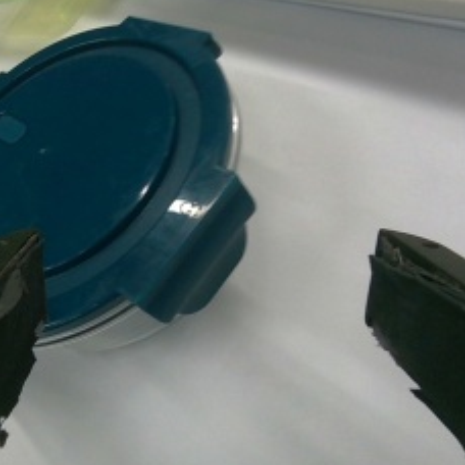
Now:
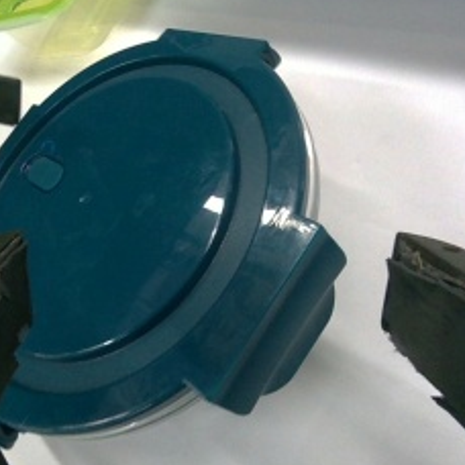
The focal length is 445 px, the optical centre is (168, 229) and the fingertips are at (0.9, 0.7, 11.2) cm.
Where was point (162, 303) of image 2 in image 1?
[105, 233]
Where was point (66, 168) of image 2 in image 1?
[29, 125]
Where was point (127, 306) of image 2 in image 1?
[75, 236]
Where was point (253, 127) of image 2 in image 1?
[193, 101]
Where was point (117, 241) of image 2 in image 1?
[70, 185]
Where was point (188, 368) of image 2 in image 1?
[123, 280]
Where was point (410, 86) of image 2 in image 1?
[334, 93]
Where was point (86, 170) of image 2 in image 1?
[47, 128]
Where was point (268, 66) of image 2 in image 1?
[211, 54]
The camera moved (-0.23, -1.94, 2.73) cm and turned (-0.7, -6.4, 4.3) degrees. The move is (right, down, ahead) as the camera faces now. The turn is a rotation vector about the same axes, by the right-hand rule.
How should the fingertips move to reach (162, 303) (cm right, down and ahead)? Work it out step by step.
Match in image 1: (105, 233)
Lens distortion: small
Without the rotation = (105, 233) rotated by (0.7, 6.4, -4.3) degrees = (155, 230)
Shift in y = 230 - 303 = -73 px
Pixels from centre = 230 - 229 = 1 px
Depth = (focal length × move down - pixels from centre × move ahead) / shift = (445 × (-1.94) - 1 × 2.73) / (-73) = (-863.3 - 2.73) / (-73) = -866.03 / (-73) = 11.9 cm
Right of the camera = (x - centre x) × depth / focal length = (162 - 168) × 11.9 / 445 = -0.2 cm
Down from the camera = (y - centre y) × depth / focal length = (303 - 229) × 11.9 / 445 = 2.0 cm
Offset = (right, down, depth) - fingertips = (-0.2, 2.0, 11.9) - (0.9, 0.7, 11.2) = (-1.1, 1.3, 0.7) cm
Is that point where the fingertips would close? maybe
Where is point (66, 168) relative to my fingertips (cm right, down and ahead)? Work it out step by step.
Match in image 1: (29, 125)
Lens distortion: small
Without the rotation = (29, 125) rotated by (0.7, 6.4, -4.3) degrees = (74, 131)
Shift in y = 131 - 168 = -37 px
Pixels from centre = 131 - 229 = -98 px
Depth = (focal length × move down - pixels from centre × move ahead) / shift = (445 × (-1.94) - (-98) × 2.73) / (-37) = (-863.3 - (-267.54)) / (-37) = -595.76 / (-37) = 16.1 cm
Right of the camera = (x - centre x) × depth / focal length = (66 - 168) × 16.1 / 445 = -3.7 cm
Down from the camera = (y - centre y) × depth / focal length = (168 - 229) × 16.1 / 445 = -2.2 cm
Offset = (right, down, depth) - fingertips = (-3.7, -2.2, 16.1) - (0.9, 0.7, 11.2) = (-4.6, -2.9, 4.9) cm
Is that point where the fingertips would close? no
